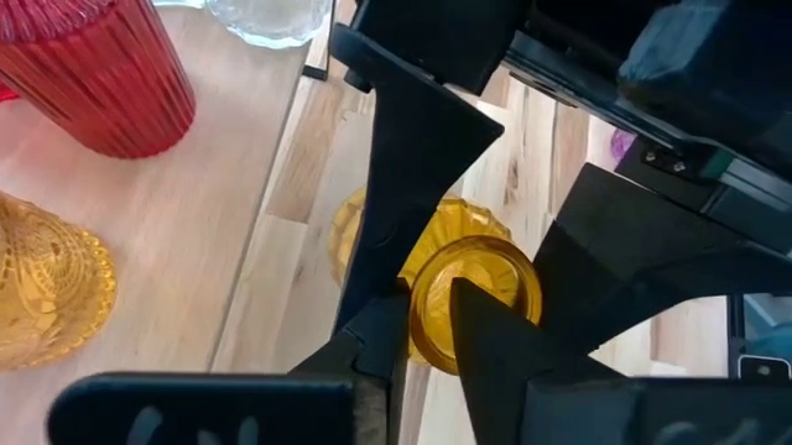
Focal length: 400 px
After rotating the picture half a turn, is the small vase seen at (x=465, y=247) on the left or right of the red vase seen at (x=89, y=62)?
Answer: Left.
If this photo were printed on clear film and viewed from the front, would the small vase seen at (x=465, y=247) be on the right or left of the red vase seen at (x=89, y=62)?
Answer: Right.
